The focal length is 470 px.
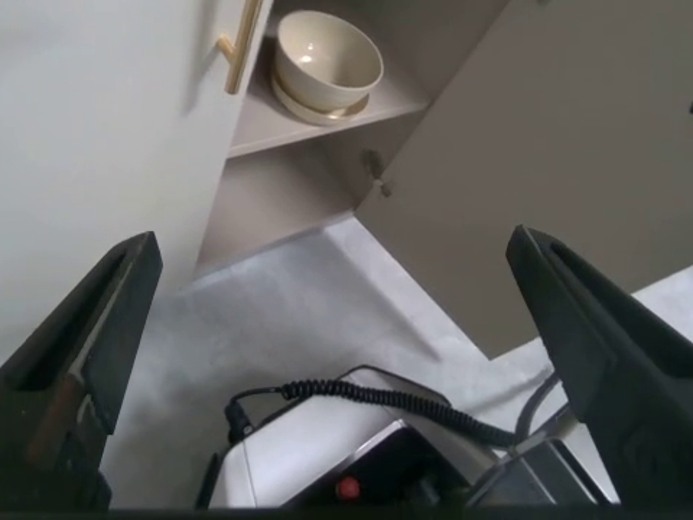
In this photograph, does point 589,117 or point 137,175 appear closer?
point 137,175

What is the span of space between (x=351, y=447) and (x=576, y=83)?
0.56 metres

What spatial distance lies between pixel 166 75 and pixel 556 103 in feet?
1.72

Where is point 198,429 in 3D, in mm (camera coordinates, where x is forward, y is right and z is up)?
(772, -250, -287)

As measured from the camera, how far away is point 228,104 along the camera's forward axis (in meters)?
0.45

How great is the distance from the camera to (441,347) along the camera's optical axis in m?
1.06

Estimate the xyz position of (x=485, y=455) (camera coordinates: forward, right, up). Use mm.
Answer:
(701, 202, -286)

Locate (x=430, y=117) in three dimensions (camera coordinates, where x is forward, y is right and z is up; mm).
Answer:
(786, 136, 231)

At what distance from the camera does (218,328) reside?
0.87 m

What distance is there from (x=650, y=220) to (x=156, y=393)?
2.560ft

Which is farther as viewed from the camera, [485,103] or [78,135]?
[485,103]

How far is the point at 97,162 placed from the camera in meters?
0.40

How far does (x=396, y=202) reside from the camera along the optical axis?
90.3cm

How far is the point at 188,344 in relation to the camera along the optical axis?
827 millimetres

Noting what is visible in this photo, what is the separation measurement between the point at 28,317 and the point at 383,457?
49.7cm

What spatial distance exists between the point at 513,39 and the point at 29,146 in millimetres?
609

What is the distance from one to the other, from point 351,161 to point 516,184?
0.33 meters

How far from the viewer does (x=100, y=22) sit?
0.30 m

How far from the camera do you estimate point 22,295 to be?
1.685 feet

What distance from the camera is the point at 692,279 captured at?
1.47 meters

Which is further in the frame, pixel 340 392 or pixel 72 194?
pixel 340 392
